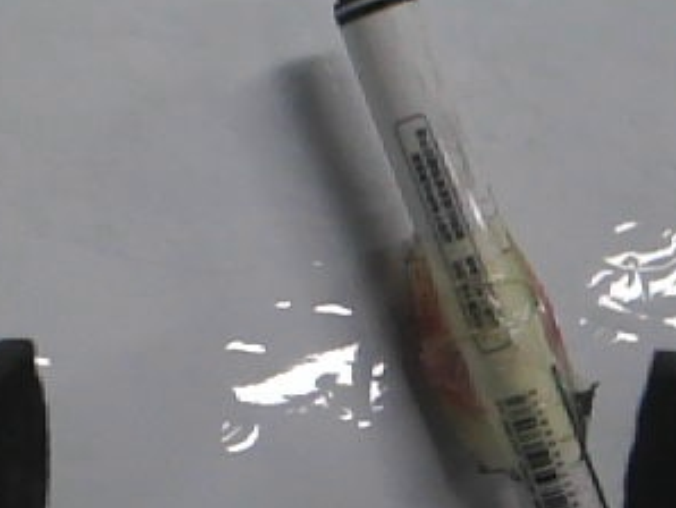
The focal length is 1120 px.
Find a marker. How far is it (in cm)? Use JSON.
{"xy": [491, 305], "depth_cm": 19.0}
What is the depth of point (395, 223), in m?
0.213
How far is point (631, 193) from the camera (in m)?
0.233
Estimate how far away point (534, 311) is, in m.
0.193
